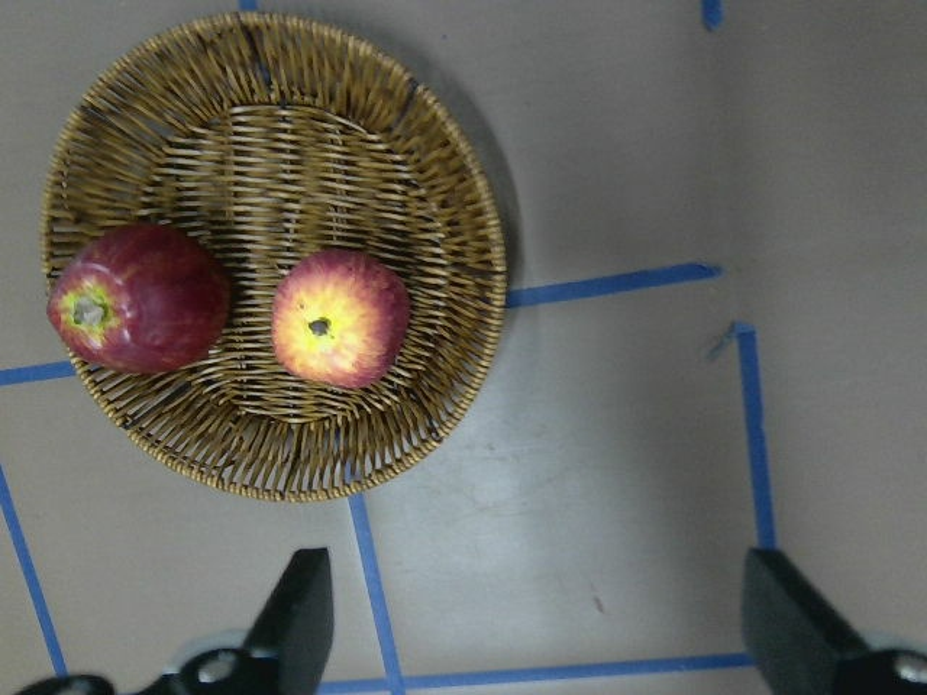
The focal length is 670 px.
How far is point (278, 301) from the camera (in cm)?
31.9
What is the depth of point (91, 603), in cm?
44.3
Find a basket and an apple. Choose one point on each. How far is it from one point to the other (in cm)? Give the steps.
Basket: pixel (268, 136), depth ≈ 36.4 cm
Apple: pixel (339, 303), depth ≈ 31.2 cm
Offset across the image ≈ 10.6 cm
Depth offset = 36.4 - 31.2 = 5.2 cm
Distance = sqrt(offset across the image^2 + depth offset^2) = sqrt(10.6^2 + 5.2^2) = 11.8 cm
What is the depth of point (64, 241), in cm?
36.0
